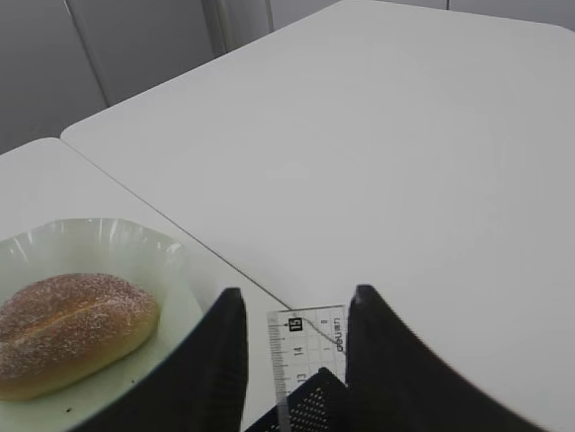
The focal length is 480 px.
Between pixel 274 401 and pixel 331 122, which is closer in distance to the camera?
pixel 274 401

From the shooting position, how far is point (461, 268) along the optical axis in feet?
1.189

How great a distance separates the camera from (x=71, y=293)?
314 millimetres

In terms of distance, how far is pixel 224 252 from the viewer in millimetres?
418

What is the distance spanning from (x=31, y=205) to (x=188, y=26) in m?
0.848

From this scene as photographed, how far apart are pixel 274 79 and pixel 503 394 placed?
525 millimetres

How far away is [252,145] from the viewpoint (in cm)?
55.1

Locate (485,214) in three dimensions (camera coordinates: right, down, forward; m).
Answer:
(0.166, -0.002, 0.404)

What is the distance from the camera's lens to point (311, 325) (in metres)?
0.180

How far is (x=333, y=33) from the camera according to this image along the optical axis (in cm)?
80.6

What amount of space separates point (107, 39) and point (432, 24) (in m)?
0.682

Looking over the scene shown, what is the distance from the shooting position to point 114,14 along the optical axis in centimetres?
104.1

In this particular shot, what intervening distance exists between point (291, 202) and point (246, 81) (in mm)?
309

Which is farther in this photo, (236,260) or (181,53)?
(181,53)

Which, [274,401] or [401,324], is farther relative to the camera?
[274,401]

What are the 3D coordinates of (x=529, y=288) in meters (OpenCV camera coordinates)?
(0.169, 0.050, 0.339)

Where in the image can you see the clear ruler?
(313, 346)

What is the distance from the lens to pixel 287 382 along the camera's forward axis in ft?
0.598
